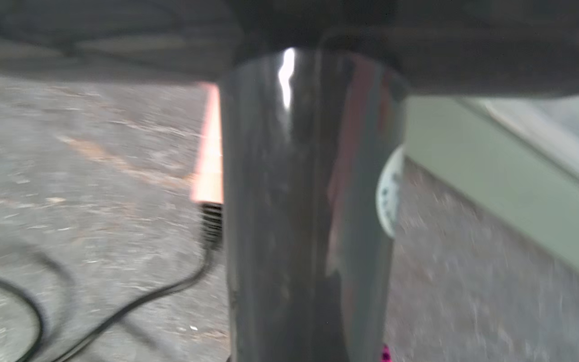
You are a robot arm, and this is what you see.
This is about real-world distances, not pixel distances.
Point (x=152, y=252) lies at a distance from point (x=64, y=331) of about 0.07 m.
The range from the camera to point (x=64, y=331) is 0.18 m.
Point (x=495, y=183) sits 0.23 m from the camera.
Of point (x=64, y=250) and point (x=430, y=331), nearest the camera position is point (x=64, y=250).
